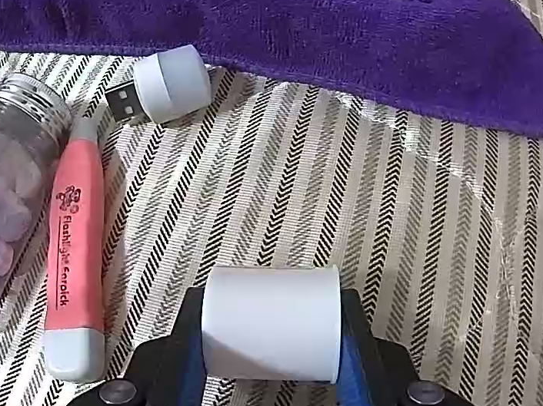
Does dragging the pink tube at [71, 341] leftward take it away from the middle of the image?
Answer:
yes
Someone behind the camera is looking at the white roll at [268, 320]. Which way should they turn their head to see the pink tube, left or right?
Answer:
left
